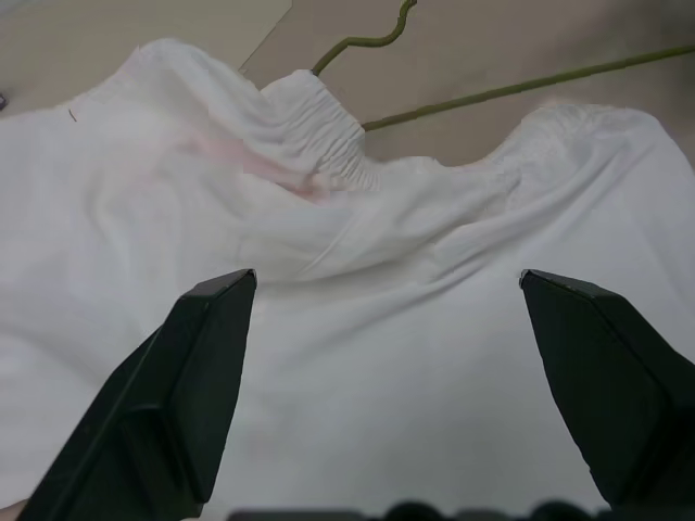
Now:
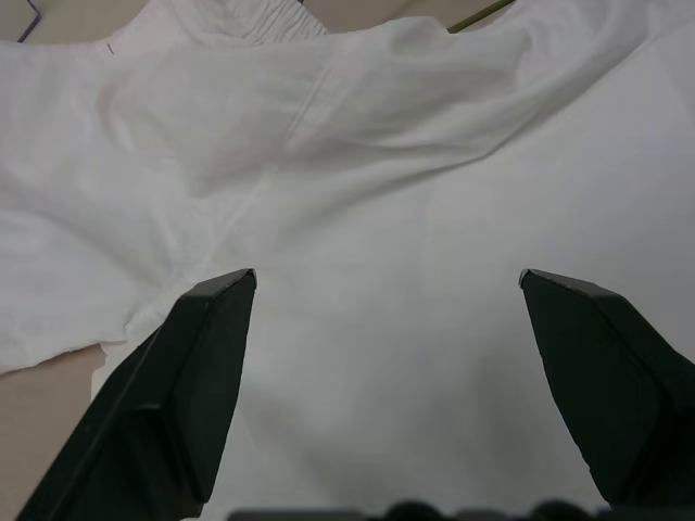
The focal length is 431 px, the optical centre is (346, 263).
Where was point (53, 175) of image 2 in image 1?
[29, 270]
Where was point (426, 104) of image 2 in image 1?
[430, 230]
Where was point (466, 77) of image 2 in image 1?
[467, 206]
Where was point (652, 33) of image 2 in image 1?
[628, 177]
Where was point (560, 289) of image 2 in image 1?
on the gripper
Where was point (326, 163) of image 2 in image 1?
[333, 285]
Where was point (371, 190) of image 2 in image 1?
[381, 317]
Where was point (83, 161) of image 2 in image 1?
[64, 257]
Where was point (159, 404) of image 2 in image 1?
on the gripper
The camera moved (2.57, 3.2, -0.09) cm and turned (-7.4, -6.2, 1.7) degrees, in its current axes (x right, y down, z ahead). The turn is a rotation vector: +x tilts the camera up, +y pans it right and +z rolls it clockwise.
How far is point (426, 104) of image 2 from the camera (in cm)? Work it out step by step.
Same point in image 1: (430, 230)
Lens distortion: small
Without the rotation = (430, 230) rotated by (7.4, 6.2, -1.7) degrees = (480, 168)
Disparity in y = 168 - 104 = 64 px
Pixels from centre = 168 - 263 = -95 px
Depth = (focal length * move down - pixels from centre * move ahead) / disparity = (431 * 3.2 - (-95) * (-0.09)) / 64 = (1379.2 - 8.55) / 64 = 1370.65 / 64 = 21.4 cm
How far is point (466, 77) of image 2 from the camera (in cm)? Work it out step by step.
Same point in image 1: (467, 206)
Lens distortion: small
Without the rotation = (467, 206) rotated by (7.4, 6.2, -1.7) degrees = (521, 140)
Disparity in y = 140 - 77 = 63 px
Pixels from centre = 140 - 263 = -123 px
Depth = (focal length * move down - pixels from centre * move ahead) / disparity = (431 * 3.2 - (-123) * (-0.09)) / 63 = (1379.2 - 11.07) / 63 = 1368.13 / 63 = 21.7 cm
